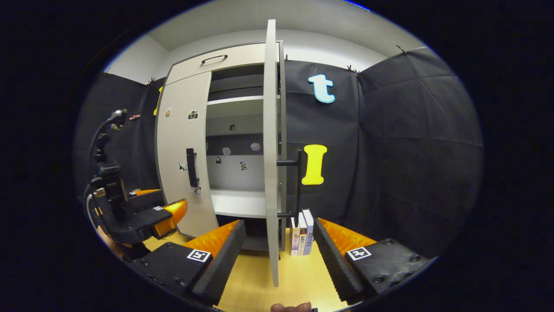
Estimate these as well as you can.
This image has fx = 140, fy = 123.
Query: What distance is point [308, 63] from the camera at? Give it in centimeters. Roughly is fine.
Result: 75
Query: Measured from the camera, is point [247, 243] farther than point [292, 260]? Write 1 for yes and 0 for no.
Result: 1
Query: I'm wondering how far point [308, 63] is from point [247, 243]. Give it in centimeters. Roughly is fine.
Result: 129
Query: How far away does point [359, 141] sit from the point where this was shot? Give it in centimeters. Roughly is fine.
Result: 83
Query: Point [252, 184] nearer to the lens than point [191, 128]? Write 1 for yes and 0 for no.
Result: 0
